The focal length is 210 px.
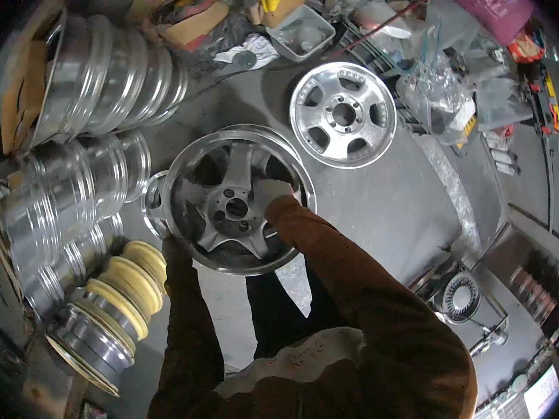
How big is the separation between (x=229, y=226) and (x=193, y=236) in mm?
148

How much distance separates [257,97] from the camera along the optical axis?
90.4 centimetres

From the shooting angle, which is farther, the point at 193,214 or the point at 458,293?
the point at 458,293

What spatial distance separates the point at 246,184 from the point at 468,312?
4.932 ft

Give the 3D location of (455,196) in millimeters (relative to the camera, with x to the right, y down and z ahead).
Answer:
(1083, -89, 990)

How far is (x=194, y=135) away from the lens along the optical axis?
99.5 centimetres

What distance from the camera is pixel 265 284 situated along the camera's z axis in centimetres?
74.1

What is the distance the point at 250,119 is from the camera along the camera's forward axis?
3.118 ft

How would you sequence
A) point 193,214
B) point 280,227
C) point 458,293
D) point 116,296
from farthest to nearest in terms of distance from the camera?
point 458,293, point 116,296, point 193,214, point 280,227

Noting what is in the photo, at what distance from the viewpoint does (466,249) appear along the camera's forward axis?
1.10 meters

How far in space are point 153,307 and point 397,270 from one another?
5.010 ft

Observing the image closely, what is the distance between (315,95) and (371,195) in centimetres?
58.8

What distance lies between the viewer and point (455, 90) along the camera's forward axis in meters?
0.63

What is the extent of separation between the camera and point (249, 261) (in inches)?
23.76

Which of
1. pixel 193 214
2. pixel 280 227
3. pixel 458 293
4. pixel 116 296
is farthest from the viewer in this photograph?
pixel 458 293

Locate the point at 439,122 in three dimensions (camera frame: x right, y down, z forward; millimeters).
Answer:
(742, -414, 728)

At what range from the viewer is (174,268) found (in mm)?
482

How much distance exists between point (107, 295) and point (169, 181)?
702mm

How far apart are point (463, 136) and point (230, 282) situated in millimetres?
1686

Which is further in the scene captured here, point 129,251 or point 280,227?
point 129,251

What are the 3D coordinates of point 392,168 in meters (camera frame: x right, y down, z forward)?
(0.596, -0.221, 1.007)

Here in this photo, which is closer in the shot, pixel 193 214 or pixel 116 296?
pixel 193 214

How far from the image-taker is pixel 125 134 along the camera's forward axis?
86.2 centimetres
